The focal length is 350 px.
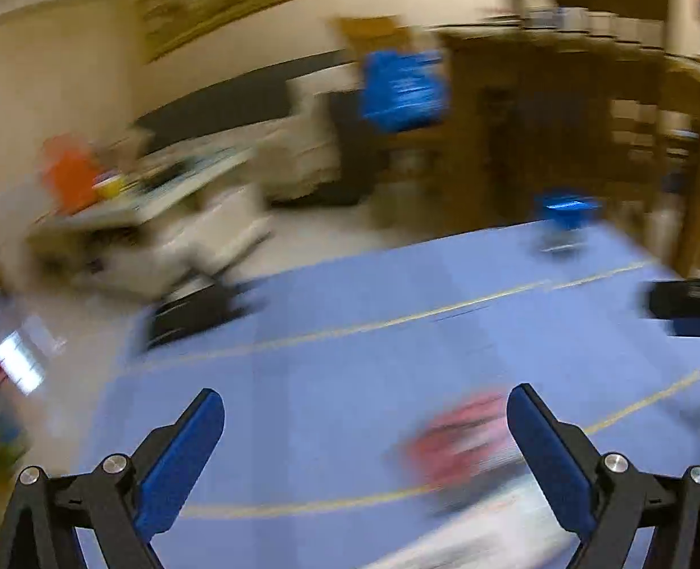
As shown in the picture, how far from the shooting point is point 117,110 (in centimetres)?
266.6

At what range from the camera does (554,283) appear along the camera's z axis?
31.0cm

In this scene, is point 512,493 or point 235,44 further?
point 235,44

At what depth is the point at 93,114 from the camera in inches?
94.97

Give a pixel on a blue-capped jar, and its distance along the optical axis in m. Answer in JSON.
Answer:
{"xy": [563, 219], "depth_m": 0.329}

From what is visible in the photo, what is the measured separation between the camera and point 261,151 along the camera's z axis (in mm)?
1660

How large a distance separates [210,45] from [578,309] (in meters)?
3.12

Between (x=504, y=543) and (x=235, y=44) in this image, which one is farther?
(x=235, y=44)

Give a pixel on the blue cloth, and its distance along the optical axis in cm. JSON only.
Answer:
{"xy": [361, 367], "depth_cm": 27.3}

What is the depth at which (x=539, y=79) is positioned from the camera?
0.59 meters

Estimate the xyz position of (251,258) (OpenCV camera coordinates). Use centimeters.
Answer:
(-42.8, -11.6, 147.8)

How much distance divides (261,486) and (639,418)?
269mm

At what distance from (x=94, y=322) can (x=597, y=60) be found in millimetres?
2033

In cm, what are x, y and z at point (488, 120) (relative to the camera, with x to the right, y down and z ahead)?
(35.8, -43.3, 79.4)

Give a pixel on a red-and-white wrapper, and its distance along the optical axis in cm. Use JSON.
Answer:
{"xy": [467, 450], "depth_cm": 18.0}

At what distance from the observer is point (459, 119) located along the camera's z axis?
2.433 ft

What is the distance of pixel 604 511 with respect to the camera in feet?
0.14

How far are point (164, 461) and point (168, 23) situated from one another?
3565 mm

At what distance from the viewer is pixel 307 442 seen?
0.22 meters

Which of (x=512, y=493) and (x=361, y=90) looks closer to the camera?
(x=512, y=493)
